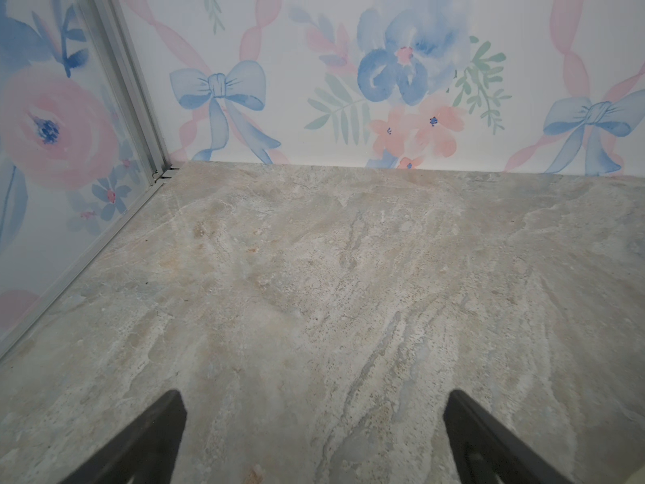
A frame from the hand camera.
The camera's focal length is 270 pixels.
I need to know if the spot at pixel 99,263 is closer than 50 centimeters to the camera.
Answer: Yes
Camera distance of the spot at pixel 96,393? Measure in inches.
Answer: Its depth is about 6.9 inches.
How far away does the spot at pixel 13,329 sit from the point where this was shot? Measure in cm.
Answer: 25.9 centimeters.
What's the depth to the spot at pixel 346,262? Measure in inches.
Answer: It's 10.7 inches away.
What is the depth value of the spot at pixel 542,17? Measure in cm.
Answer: Around 35.6 centimeters.
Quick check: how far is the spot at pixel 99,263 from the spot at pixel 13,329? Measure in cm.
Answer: Roughly 10.6 centimeters.
